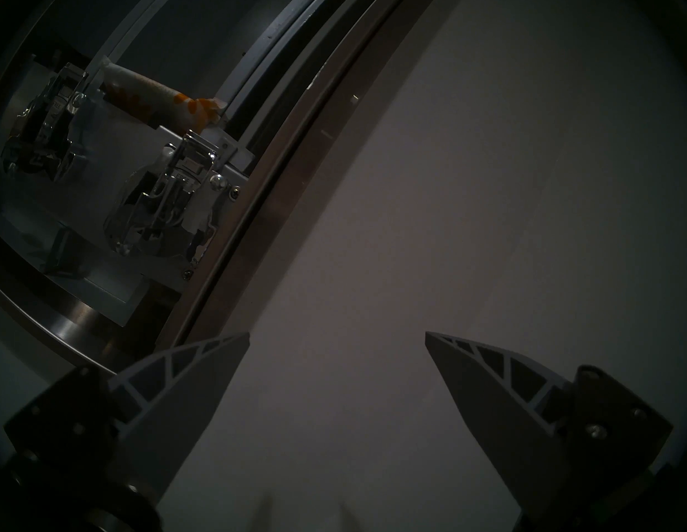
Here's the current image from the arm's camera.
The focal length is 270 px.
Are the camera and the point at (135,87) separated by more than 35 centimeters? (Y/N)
N

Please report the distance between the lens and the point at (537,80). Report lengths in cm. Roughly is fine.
29 centimeters

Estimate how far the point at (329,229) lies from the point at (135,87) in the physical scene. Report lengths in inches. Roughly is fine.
8 inches

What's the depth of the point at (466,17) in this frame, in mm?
252 millimeters

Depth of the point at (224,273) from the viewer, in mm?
229 millimeters

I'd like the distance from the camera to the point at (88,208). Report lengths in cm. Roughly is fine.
17 centimeters

